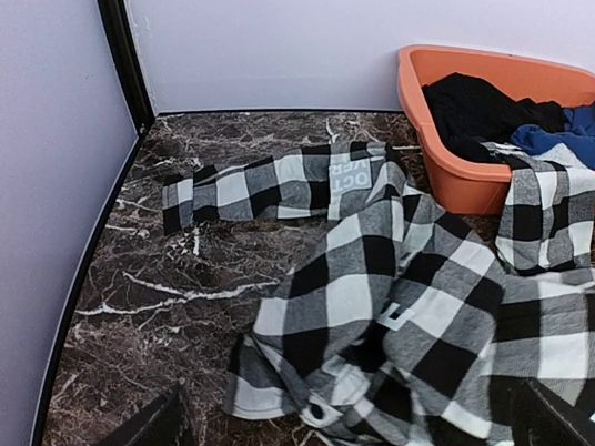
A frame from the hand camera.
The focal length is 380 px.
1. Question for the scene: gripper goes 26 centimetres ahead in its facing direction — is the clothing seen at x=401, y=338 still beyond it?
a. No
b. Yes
a
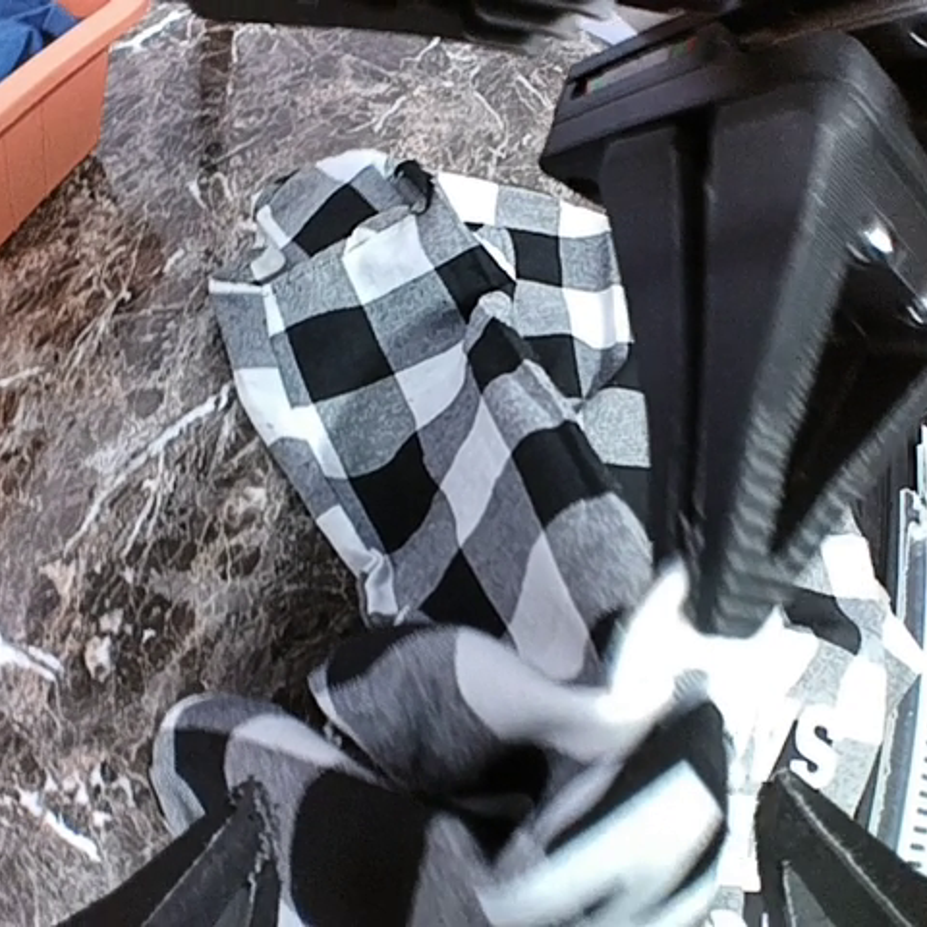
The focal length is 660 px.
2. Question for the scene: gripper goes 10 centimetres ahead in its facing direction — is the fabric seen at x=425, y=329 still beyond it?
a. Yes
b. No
a
